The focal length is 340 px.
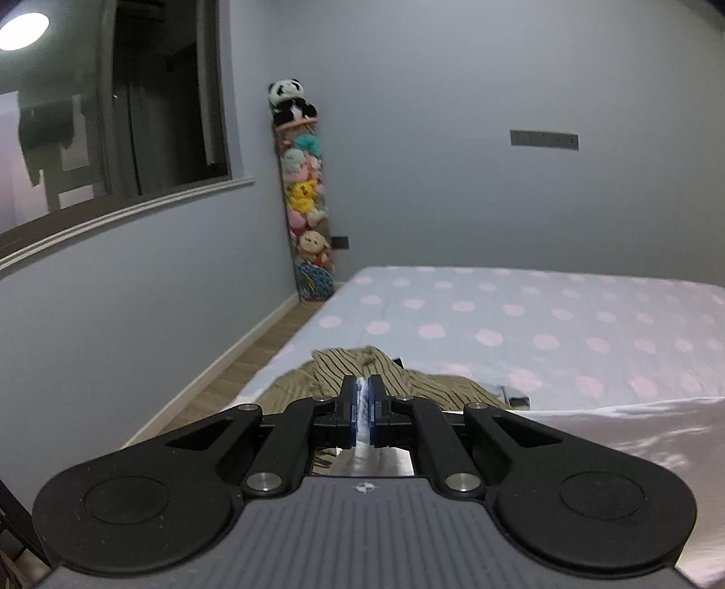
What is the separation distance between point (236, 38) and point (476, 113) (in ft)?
5.223

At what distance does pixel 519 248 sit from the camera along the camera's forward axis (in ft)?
6.212

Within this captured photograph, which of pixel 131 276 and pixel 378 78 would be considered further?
pixel 378 78

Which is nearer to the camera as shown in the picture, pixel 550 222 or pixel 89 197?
pixel 89 197

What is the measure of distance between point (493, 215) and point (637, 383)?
1533 mm

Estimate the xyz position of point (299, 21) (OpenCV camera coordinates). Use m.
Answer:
(-0.471, -2.023, 1.740)

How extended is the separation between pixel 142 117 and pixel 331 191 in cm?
136.8

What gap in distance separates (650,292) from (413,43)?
1.893m

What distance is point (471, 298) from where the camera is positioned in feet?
3.428

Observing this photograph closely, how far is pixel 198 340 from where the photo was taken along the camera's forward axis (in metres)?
1.557

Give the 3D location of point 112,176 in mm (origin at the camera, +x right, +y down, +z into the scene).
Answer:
(-1085, -547, 1057)

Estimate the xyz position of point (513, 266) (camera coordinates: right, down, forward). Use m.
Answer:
(0.935, -0.231, 1.951)

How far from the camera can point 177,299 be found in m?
1.415

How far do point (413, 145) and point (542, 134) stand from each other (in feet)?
2.676

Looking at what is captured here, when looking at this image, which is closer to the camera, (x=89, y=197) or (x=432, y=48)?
(x=89, y=197)

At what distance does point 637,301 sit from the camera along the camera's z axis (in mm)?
883

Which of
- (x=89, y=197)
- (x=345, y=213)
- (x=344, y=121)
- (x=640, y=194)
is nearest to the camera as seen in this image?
(x=89, y=197)

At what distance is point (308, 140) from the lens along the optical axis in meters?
1.991

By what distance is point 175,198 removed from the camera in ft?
4.393

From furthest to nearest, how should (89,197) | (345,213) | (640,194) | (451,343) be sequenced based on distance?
(345,213) → (640,194) → (89,197) → (451,343)

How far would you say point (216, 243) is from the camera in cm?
165.0

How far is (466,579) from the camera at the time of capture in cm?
3.6

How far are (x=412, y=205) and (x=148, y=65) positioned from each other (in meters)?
1.958
